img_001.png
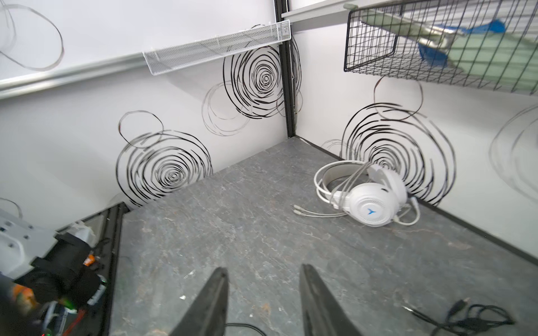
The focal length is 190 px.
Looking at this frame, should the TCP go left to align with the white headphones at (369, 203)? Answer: No.
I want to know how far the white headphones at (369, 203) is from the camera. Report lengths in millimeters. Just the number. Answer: 402
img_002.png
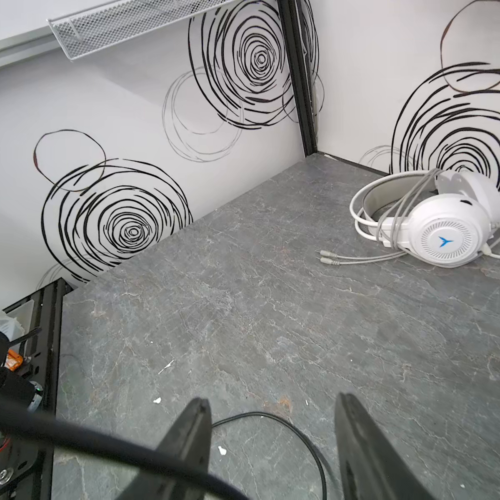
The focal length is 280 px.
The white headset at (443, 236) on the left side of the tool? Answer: No.
